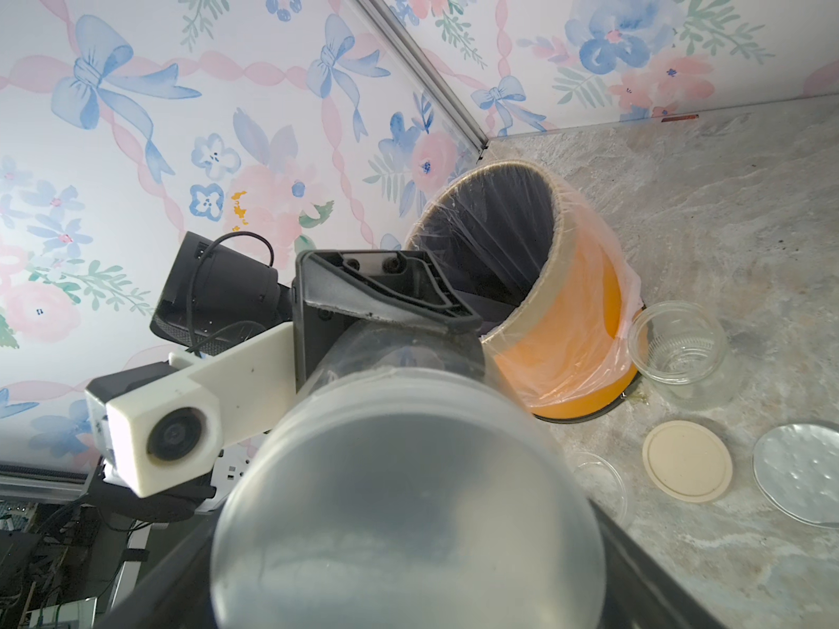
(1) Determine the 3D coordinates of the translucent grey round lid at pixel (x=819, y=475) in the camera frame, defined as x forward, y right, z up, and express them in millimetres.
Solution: (326, 372, -136)
